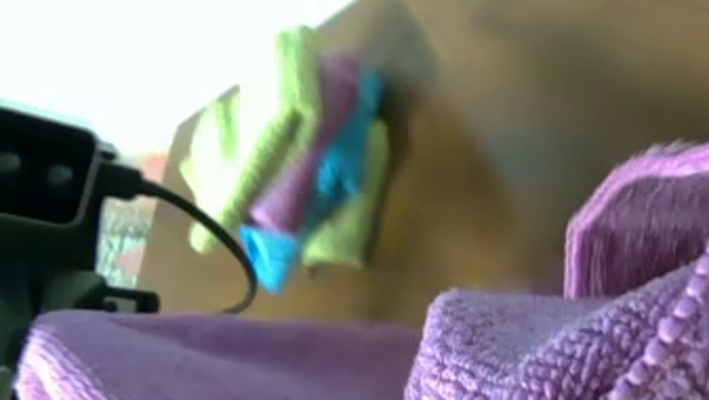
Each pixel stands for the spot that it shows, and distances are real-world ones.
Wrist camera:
Judging from the image, how far is point (17, 184) from point (264, 188)?
About 22.3 centimetres
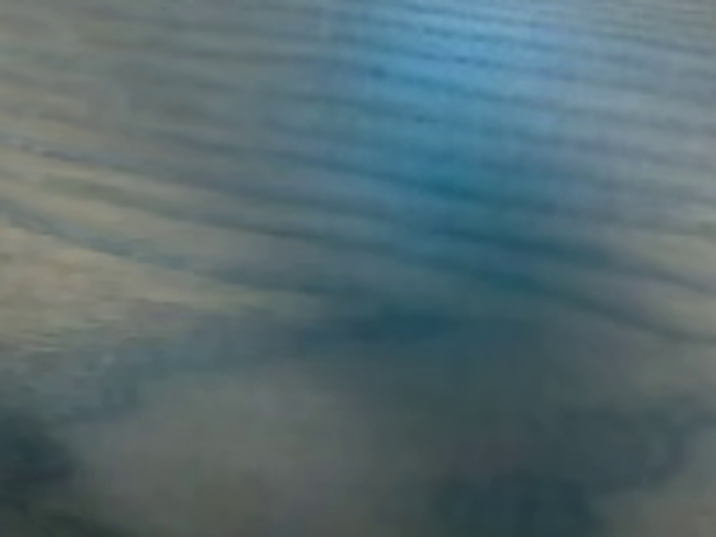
Judging from the image, how far is point (191, 363) from point (559, 335)?
About 6.4 centimetres
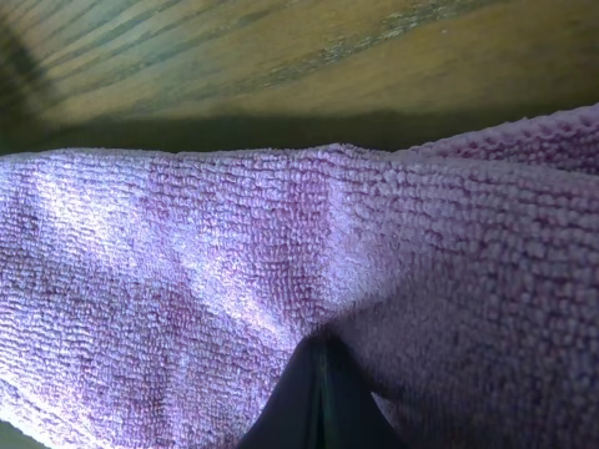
Judging from the image, how far is point (486, 33) from point (529, 187)?
About 2.9 centimetres
